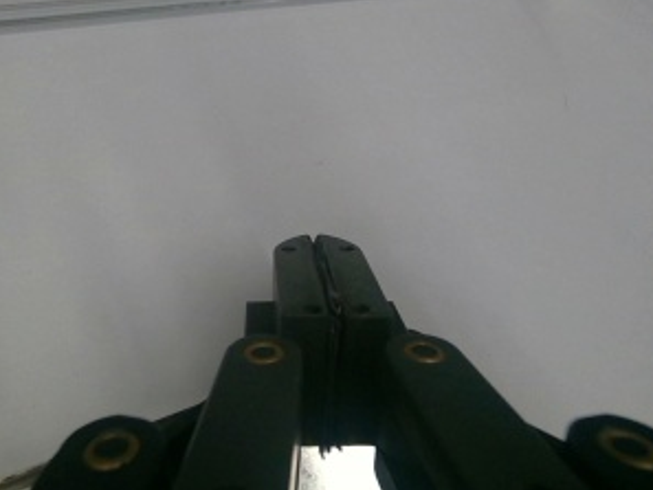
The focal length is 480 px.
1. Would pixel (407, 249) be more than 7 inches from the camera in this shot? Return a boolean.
False
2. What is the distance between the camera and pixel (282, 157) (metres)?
About 0.133 metres from the camera.
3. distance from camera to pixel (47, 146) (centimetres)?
11.4 centimetres from the camera.
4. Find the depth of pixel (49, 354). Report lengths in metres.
Roughly 0.096 metres.
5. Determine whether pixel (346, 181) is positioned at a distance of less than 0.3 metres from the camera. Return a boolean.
True
